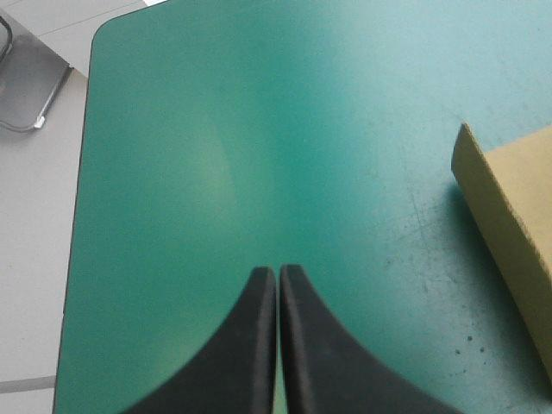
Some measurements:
the surface at (458, 228) depth value: 0.315 metres
the surface at (260, 379) depth: 0.067 metres
the surface at (154, 50) camera distance: 0.457 metres
the surface at (95, 257) depth value: 0.381 metres
sensor-to-surface at (415, 191) distance: 0.332 metres
